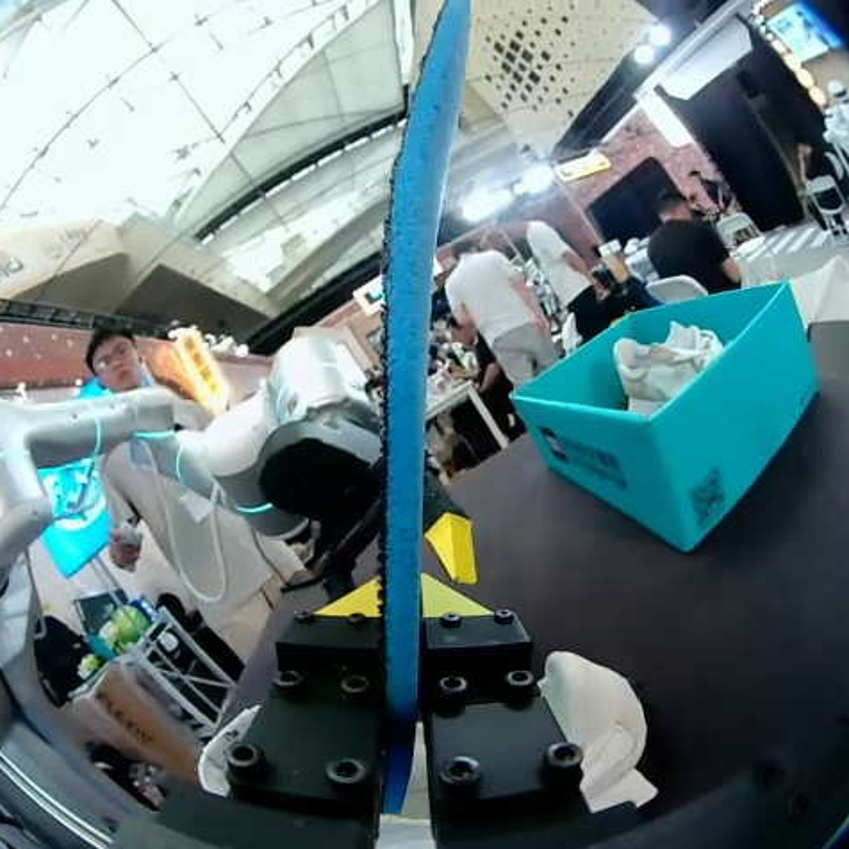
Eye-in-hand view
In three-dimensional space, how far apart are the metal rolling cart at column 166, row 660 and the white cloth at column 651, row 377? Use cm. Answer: 225.7
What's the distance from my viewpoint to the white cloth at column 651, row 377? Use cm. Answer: 42.6
